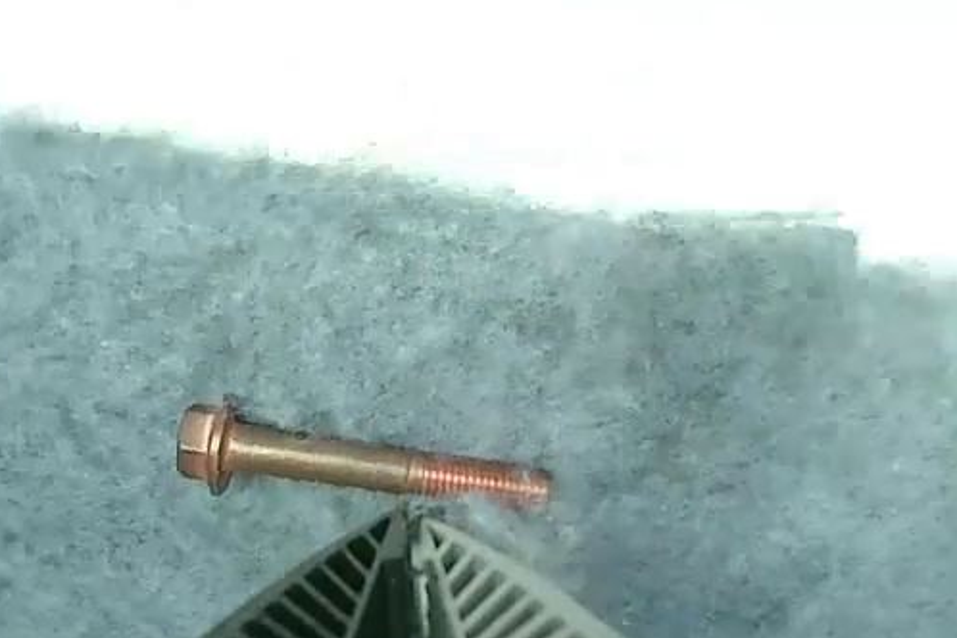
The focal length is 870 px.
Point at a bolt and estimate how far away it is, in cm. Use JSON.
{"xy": [364, 464], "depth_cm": 17.6}
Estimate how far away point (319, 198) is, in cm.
15.4
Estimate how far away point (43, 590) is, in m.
0.206
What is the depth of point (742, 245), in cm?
15.3
